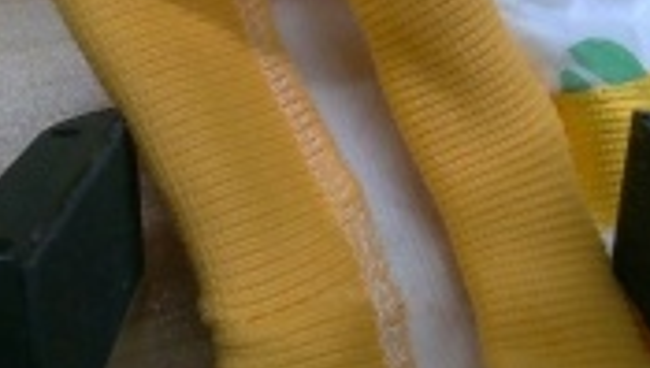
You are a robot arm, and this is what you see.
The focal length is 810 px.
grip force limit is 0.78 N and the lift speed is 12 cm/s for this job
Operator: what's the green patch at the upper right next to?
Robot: it's on white material, just above a bit of yellow fabric.
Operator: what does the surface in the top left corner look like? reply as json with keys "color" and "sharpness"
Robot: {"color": "greyish beige", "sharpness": "blurry"}
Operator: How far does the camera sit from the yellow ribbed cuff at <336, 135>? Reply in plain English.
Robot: The estimated depth of the yellow ribbed cuff at <336, 135> from the camera is 9cm.
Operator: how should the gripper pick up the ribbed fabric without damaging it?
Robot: gently, without snagging the knit
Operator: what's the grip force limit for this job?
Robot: the grip force limit is 0.78 N.
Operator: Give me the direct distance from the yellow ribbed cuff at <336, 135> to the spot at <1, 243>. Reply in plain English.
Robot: distance from the yellow ribbed cuff at <336, 135> to the spot at <1, 243> is roughly 4cm
